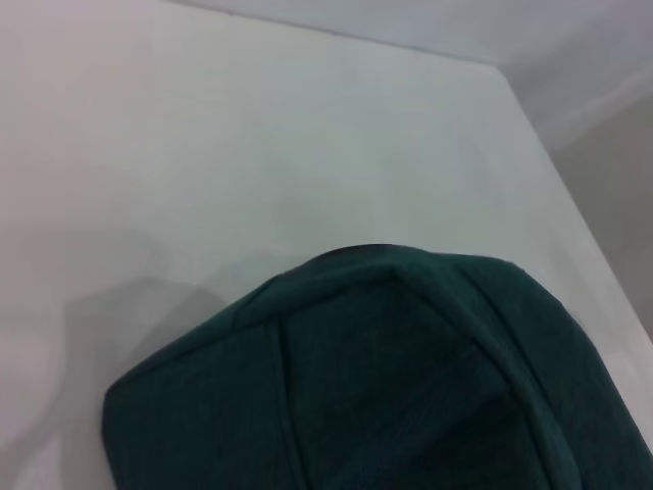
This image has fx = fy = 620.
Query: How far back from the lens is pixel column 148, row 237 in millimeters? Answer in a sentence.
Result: I'd estimate 349mm.
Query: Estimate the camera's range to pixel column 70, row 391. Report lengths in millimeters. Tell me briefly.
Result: 283mm from the camera.
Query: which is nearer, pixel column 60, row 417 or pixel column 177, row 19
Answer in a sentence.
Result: Pixel column 60, row 417 is closest.
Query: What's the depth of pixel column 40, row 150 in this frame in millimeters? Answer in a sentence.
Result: It's about 326mm away.
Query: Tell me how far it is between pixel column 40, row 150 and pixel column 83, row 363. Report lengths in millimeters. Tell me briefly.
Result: About 115mm, straight-line.
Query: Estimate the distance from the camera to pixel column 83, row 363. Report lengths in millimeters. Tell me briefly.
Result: 293mm.
